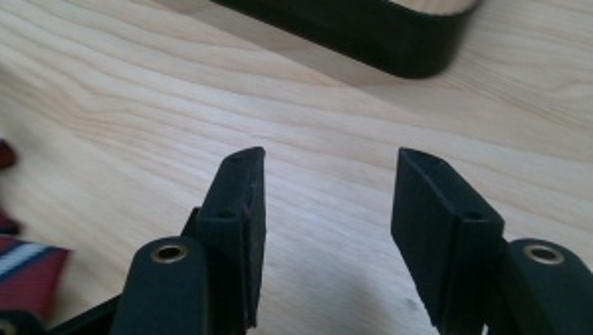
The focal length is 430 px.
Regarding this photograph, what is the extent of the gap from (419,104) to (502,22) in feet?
0.21

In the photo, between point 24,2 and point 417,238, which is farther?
point 24,2

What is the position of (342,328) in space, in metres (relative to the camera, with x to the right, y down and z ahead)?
(0.013, 0.044, 0.118)

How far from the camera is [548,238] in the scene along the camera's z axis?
0.13 meters

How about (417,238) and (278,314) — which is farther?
(278,314)

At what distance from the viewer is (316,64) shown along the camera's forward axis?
17.2 cm

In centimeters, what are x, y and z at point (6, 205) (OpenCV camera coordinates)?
(-9.4, 1.2, 13.9)

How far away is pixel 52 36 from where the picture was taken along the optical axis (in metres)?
0.18

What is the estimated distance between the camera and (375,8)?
5.86 inches

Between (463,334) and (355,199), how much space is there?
6.5cm

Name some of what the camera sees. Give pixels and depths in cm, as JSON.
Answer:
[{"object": "dark tray", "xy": [302, 6], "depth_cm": 16.7}]

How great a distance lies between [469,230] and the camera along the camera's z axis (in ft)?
0.23

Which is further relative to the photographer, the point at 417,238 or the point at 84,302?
the point at 84,302

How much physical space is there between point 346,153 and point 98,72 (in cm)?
10.4

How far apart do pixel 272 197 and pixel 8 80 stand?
0.388ft

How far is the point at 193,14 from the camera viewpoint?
7.43 inches

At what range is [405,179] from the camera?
9.5 cm

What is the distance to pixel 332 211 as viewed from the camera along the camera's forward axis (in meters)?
0.14
